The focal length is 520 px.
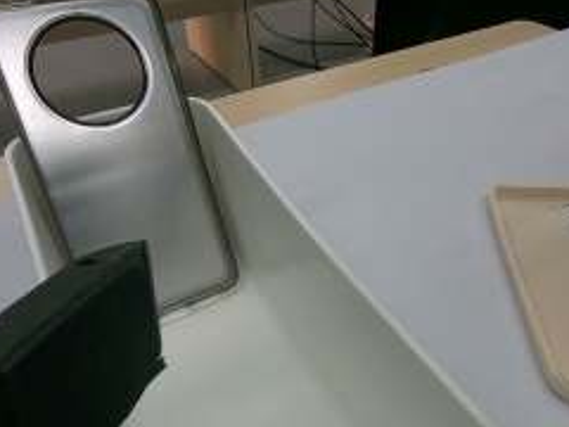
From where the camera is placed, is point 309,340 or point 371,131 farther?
point 371,131

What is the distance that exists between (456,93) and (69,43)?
2.275 m

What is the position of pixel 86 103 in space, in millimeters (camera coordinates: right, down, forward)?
(-693, -392, 1960)

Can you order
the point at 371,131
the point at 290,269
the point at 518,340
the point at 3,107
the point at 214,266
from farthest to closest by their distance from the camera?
the point at 3,107 → the point at 371,131 → the point at 214,266 → the point at 518,340 → the point at 290,269

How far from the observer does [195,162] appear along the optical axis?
0.291 metres

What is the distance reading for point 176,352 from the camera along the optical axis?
274 mm

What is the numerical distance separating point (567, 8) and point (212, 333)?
1258 mm

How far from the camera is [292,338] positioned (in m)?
0.267

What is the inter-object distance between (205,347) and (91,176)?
10.3 cm

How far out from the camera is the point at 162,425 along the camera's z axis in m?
0.243

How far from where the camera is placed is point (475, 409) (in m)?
0.138

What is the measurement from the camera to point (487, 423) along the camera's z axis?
0.135 m

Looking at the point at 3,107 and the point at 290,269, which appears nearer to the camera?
the point at 290,269

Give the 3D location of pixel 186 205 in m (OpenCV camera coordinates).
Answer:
(-0.052, -0.004, 0.292)

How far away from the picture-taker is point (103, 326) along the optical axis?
0.079 meters

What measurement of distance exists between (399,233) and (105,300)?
0.904ft

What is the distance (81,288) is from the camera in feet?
0.252

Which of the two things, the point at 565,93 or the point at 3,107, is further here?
the point at 3,107

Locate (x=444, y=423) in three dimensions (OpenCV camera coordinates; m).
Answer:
(0.050, 0.066, 0.154)

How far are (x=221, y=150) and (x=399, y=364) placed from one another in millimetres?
154

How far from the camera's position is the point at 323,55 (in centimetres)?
212.7

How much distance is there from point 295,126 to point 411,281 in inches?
7.89

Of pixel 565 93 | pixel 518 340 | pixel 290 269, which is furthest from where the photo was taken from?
pixel 565 93
